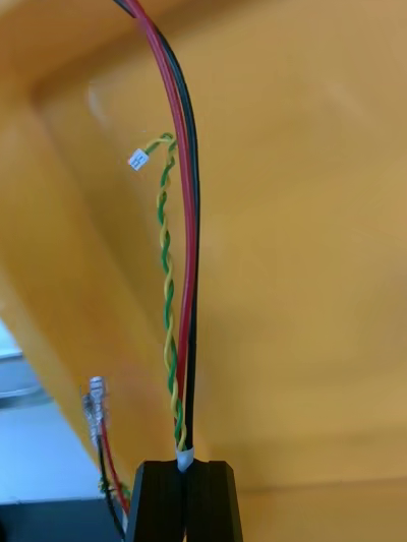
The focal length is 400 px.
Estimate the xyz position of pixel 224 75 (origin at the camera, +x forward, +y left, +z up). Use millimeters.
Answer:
(159, -8, 77)

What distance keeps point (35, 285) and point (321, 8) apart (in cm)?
14.7

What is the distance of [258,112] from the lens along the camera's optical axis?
16.3 cm

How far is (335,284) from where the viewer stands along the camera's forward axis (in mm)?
190

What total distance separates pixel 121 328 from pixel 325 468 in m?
0.151

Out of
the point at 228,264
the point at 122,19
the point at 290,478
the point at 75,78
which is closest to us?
the point at 122,19

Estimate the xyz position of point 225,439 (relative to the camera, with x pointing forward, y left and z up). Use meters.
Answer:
(0.246, -0.013, -0.104)

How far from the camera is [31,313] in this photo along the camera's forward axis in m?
0.150

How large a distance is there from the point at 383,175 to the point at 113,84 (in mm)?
117

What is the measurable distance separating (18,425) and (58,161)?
202mm

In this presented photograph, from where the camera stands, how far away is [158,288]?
0.683ft

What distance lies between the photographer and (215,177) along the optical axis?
0.178m

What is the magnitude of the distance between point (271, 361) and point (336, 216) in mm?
85

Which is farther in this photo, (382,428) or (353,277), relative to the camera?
(382,428)

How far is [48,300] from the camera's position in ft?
0.525

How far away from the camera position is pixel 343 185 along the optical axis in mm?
170

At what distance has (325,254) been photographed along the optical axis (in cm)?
18.4

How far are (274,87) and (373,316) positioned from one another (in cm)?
11.3

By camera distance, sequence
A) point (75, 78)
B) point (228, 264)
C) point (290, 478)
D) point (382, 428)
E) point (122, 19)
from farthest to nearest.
point (290, 478), point (382, 428), point (228, 264), point (75, 78), point (122, 19)

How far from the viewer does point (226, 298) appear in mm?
204

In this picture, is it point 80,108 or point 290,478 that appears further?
point 290,478

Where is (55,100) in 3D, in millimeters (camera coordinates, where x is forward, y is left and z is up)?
(174, 65, 75)

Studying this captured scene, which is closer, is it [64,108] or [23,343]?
[23,343]
